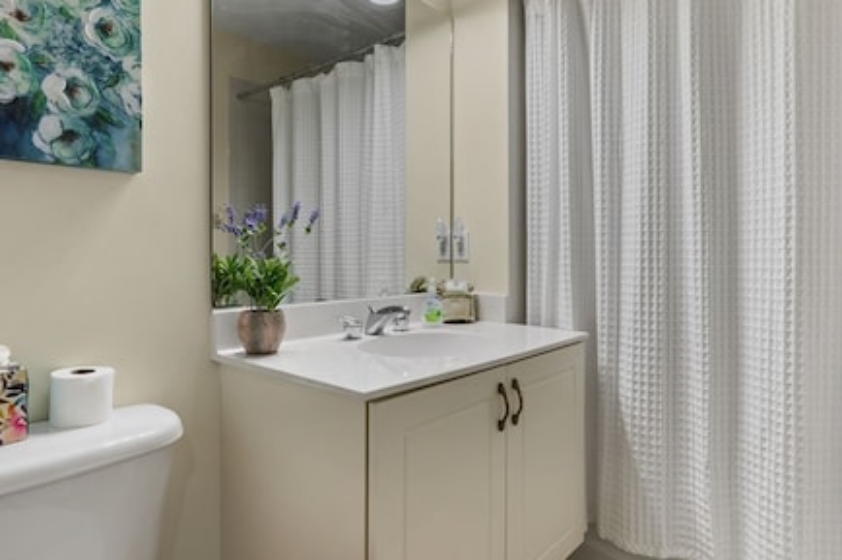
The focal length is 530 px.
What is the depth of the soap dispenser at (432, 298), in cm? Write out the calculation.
Edges: (432, 277), (432, 325)
Actual span ≈ 17.3 cm
Apparent span = 325 − 277 = 48 px
Depth = focal length × actual span / apparent span = 530 × 17.3 / 48 = 191.0 cm
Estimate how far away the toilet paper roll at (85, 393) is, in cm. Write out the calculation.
Edges: (49, 397), (113, 397)
Actual span ≈ 12.8 cm
Apparent span = 113 − 49 = 64 px
Depth = focal length × actual span / apparent span = 530 × 12.8 / 64 = 106.0 cm
